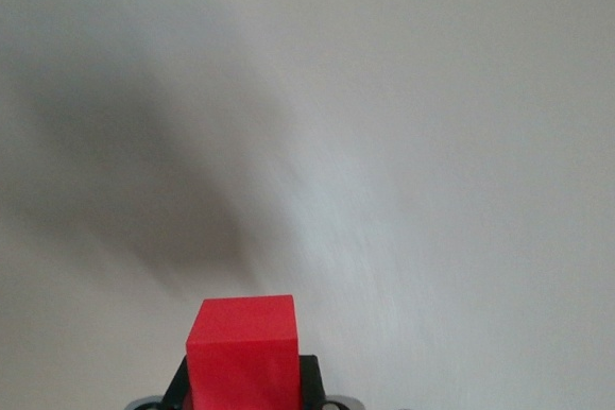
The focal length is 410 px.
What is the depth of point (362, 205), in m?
0.218
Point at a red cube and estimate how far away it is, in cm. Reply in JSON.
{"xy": [243, 341], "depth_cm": 12.4}
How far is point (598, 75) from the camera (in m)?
0.210
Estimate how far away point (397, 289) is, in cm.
22.8
